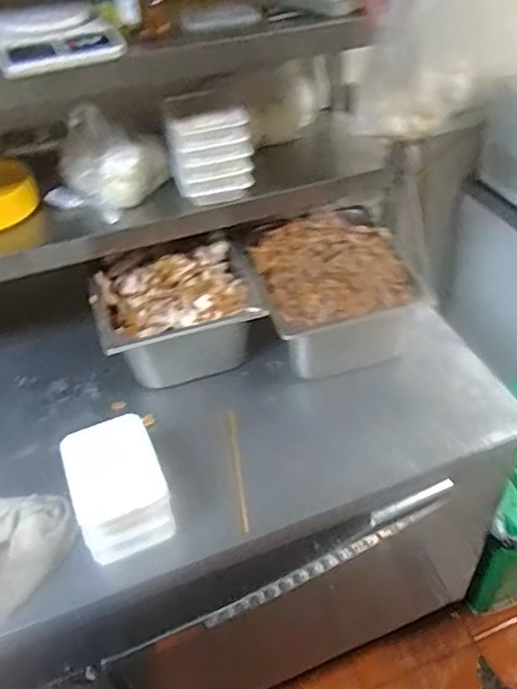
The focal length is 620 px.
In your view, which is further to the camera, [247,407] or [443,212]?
[443,212]

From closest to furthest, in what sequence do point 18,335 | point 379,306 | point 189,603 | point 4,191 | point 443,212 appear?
point 189,603 < point 379,306 < point 4,191 < point 18,335 < point 443,212

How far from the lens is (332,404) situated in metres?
1.04

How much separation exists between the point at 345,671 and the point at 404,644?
0.505ft

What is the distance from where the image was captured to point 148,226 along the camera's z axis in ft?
3.42

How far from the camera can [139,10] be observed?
91.5 centimetres

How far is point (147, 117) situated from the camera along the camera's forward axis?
1151mm

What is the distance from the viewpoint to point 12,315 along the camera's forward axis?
1.25 meters

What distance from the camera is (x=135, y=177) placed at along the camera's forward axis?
1.04 metres

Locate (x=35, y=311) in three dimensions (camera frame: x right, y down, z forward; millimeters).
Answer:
(-434, -61, 1259)

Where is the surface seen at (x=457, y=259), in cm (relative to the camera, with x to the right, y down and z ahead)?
(56.7, -23.9, 172.9)

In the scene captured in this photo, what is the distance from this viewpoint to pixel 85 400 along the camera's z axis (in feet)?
3.56

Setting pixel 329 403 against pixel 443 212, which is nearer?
pixel 329 403

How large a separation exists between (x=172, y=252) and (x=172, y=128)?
21.2 cm

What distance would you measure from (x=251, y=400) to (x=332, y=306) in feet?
0.71

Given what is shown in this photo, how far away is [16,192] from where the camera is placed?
3.512 feet

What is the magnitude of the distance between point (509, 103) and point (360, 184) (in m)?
0.59

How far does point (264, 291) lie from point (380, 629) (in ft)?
2.72

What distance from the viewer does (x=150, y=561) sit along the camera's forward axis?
84.0cm

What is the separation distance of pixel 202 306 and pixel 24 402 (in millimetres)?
375

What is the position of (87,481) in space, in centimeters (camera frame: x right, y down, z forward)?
(-21.8, 18.0, 80.8)

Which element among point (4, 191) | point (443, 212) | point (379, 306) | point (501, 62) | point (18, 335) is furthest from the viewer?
point (443, 212)
